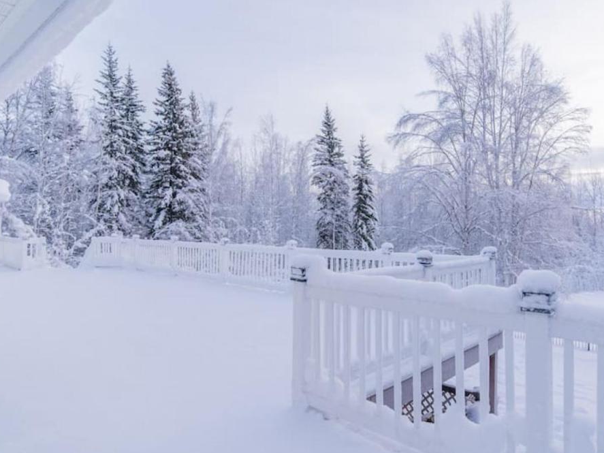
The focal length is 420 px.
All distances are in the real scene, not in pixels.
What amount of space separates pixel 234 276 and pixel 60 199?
13.6m

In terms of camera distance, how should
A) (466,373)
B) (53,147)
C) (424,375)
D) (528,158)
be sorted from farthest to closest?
1. (53,147)
2. (528,158)
3. (466,373)
4. (424,375)

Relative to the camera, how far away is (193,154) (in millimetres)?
20547

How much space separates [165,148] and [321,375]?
1899 cm

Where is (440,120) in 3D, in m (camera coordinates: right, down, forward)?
(4.64, -3.55, 13.31)

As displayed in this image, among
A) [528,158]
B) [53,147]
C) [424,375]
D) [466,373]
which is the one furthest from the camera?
[53,147]

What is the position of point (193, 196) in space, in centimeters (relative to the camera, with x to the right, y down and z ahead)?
(-492, -143, 2015)

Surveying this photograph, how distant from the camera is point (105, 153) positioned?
20.4m

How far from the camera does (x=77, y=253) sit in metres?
21.0

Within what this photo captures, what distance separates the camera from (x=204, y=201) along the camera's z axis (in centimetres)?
2064

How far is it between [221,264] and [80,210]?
1353cm

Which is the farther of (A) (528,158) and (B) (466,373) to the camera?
(A) (528,158)

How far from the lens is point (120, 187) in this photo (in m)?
20.4

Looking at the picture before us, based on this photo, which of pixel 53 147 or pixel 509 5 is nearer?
pixel 509 5

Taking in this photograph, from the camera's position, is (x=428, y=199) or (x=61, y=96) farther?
(x=61, y=96)

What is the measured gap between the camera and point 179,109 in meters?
20.4

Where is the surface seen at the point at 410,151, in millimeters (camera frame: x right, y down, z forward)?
(3808, -2598, 13957)

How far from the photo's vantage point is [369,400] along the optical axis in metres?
2.93

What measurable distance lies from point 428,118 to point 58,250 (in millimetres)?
15959

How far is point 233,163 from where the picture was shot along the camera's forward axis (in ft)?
80.9

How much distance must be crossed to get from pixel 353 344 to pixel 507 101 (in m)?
11.5

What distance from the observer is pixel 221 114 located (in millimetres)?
24348

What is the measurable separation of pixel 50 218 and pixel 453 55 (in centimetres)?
1762
